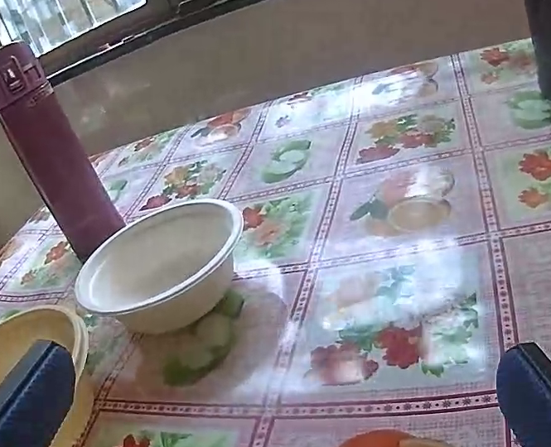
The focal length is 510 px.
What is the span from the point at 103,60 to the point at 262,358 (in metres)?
1.309

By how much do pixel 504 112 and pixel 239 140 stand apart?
1.016 feet

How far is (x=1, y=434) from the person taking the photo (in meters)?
0.075

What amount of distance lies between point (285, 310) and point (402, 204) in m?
0.124

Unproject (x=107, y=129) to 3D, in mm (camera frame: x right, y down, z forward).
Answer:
(-521, -287, 1501)

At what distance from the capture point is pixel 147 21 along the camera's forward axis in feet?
4.600

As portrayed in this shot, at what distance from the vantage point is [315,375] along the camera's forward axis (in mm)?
267

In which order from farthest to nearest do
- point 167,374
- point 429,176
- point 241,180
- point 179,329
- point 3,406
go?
point 241,180
point 429,176
point 179,329
point 167,374
point 3,406

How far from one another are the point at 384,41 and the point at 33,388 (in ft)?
4.014

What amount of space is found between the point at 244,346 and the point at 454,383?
0.432 feet

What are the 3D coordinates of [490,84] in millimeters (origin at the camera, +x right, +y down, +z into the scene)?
(228, -145, 492)

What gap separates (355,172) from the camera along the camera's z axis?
0.444 meters

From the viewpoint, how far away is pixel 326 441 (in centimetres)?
22.8

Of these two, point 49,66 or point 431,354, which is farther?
point 49,66

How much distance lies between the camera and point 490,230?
30.8 cm

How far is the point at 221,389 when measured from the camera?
0.923 feet

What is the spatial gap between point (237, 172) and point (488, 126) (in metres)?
0.261

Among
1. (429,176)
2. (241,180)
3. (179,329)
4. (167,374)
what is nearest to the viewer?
(167,374)

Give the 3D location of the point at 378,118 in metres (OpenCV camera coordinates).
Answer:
(0.108, -0.110, 0.523)

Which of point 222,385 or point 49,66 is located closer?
point 222,385

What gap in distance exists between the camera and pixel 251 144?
1.937 ft

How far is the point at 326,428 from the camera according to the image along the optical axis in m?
0.234

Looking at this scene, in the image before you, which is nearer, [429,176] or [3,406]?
[3,406]
